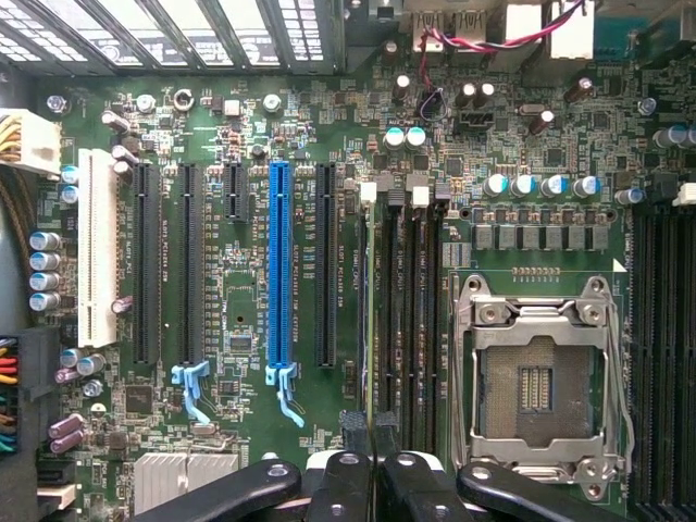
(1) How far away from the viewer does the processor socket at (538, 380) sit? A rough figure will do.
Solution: 19 centimeters
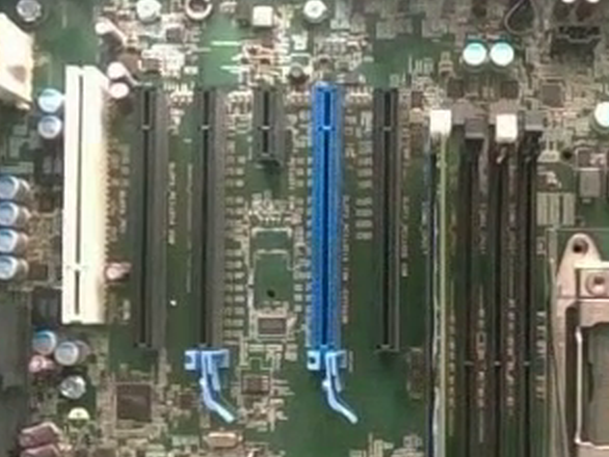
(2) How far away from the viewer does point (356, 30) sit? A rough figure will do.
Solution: 30 centimeters
